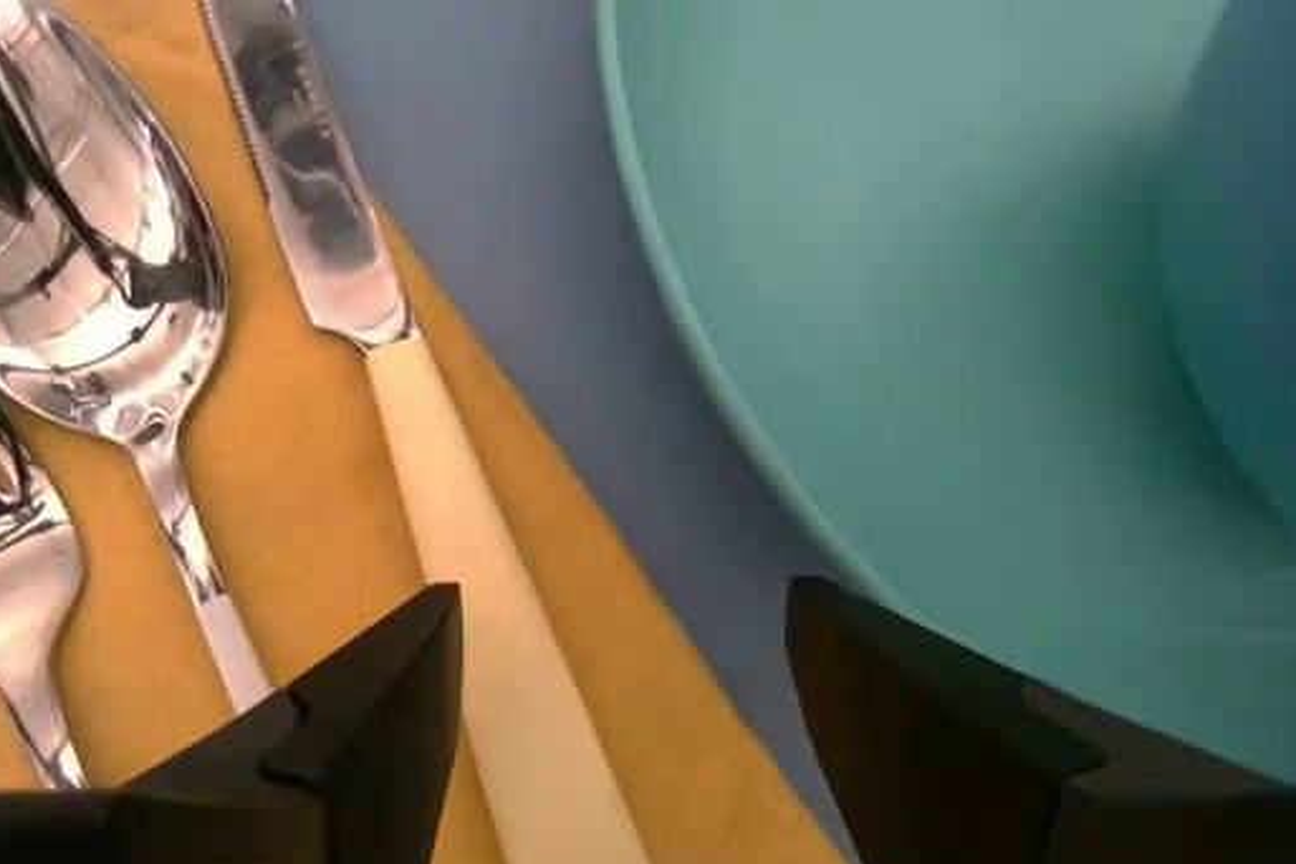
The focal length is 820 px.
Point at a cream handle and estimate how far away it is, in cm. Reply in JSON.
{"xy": [567, 832], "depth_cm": 11.0}
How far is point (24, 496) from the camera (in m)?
0.12
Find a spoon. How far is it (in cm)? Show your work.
Position in the image: (56, 226)
Edge pixels: (13, 398), (218, 242)
Apparent span = sqrt((218 - 13)**2 + (398 - 242)**2) = 258 px
Real span ~ 3.6 cm
Depth = focal length * real span / apparent span = 820 * 3.6 / 258 = 11.4 cm
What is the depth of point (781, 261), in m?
0.15
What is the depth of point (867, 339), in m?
0.15
